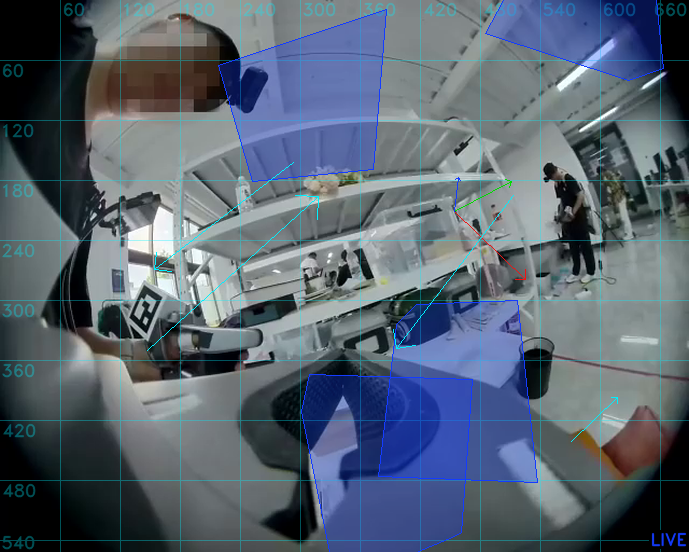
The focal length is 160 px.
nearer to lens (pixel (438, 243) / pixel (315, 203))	pixel (315, 203)
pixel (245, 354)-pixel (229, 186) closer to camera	pixel (245, 354)
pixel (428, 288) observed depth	34.2 inches
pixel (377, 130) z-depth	30.3 inches
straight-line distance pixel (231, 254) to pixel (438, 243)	46.5 inches
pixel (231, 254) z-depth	35.5 inches
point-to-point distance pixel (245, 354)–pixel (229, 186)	43.2 inches
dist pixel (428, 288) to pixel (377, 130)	38.4 inches
